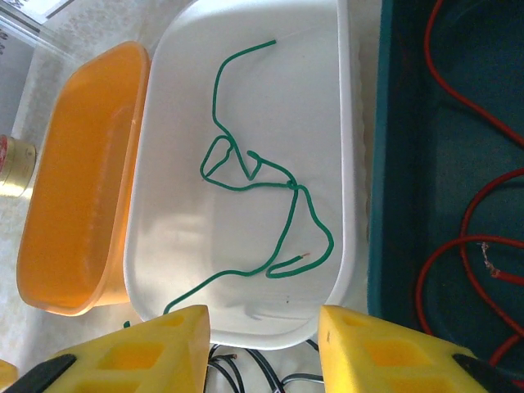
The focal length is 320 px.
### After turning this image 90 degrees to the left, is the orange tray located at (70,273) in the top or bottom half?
Bottom.

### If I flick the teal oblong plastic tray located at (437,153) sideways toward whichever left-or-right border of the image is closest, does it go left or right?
Right.

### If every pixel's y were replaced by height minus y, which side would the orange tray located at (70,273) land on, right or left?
Left.

